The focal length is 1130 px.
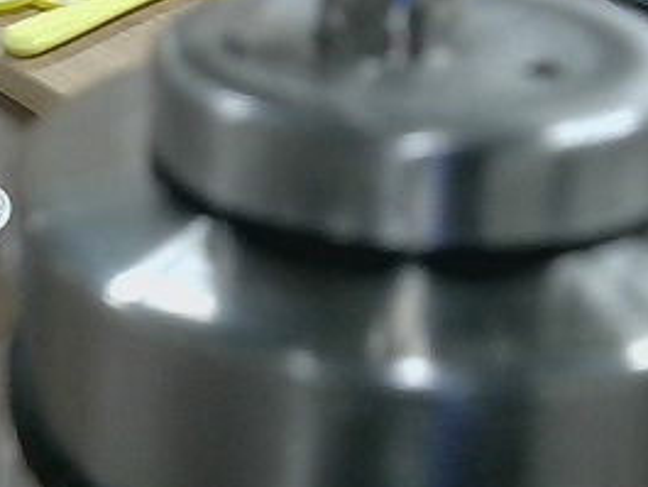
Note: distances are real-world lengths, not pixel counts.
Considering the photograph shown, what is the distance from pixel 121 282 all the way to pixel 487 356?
7.8 centimetres

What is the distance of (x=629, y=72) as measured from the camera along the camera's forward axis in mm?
331

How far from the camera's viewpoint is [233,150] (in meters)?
0.25

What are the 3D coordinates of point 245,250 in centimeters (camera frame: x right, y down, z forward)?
(-1.7, 0.2, 24.9)

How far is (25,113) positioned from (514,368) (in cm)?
29.3

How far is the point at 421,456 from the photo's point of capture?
228 millimetres

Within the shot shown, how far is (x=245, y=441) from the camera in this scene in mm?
228

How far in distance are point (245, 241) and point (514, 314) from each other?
6.0 centimetres

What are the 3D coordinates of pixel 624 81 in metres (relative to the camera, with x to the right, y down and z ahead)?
(0.082, -0.044, 0.317)

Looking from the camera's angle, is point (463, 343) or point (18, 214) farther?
point (18, 214)

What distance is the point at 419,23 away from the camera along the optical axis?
249 millimetres

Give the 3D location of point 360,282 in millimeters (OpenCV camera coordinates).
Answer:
(8, 8, 247)

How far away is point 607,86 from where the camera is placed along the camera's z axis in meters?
0.30

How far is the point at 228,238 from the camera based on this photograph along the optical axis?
9.89 inches

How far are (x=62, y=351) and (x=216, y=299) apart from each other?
41 mm

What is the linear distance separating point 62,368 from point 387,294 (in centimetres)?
7.4

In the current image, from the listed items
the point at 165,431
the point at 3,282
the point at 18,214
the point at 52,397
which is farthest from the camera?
the point at 18,214

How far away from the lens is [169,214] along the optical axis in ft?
0.85

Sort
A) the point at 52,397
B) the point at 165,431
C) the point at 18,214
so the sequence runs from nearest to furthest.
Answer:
the point at 165,431 → the point at 52,397 → the point at 18,214

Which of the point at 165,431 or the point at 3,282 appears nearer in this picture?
the point at 165,431

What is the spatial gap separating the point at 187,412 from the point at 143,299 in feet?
0.08

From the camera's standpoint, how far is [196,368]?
22.7 centimetres
